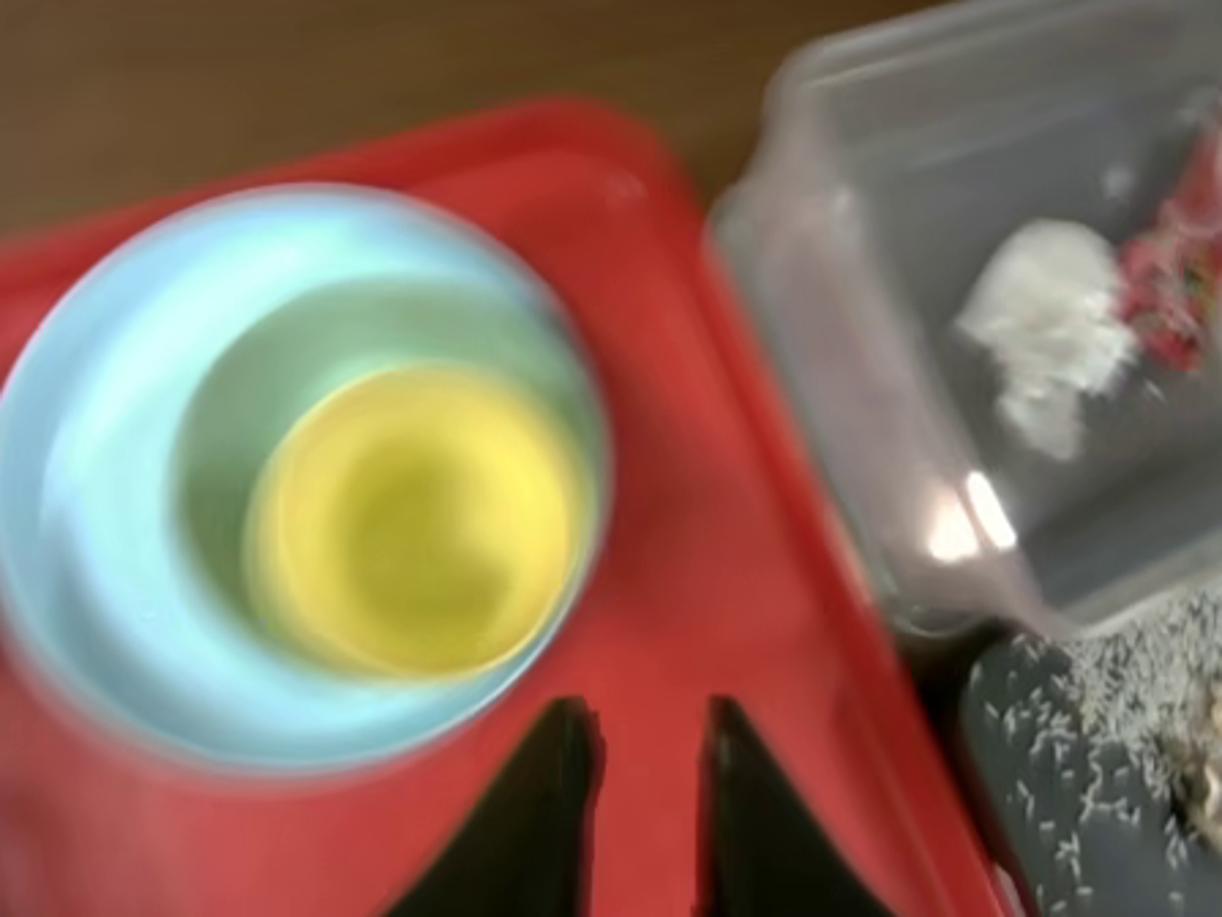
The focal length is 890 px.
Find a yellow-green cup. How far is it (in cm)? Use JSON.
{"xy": [418, 519], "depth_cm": 21.5}
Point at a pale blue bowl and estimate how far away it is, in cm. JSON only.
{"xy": [80, 536], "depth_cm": 27.1}
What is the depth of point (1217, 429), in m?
0.377
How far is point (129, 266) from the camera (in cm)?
28.3
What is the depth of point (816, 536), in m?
0.322
